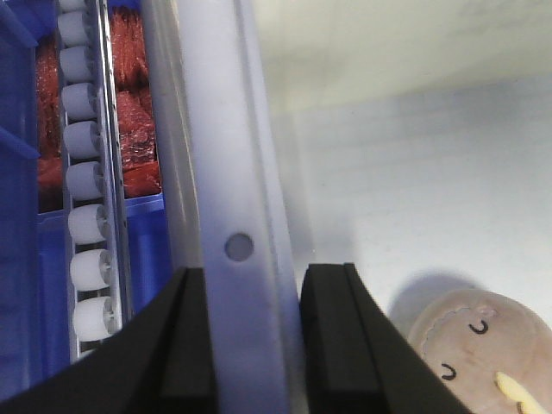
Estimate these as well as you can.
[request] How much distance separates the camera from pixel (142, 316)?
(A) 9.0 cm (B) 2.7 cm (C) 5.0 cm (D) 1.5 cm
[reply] (A)
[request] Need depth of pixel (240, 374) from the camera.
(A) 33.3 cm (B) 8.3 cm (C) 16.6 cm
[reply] (B)
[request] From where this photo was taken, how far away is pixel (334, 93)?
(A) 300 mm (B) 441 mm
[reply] (A)
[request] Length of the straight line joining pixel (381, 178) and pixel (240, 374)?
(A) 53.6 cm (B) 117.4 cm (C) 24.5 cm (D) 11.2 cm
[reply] (C)
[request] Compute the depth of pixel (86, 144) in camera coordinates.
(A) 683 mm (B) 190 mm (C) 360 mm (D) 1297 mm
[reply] (C)
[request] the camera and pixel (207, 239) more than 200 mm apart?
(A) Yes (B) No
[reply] (B)
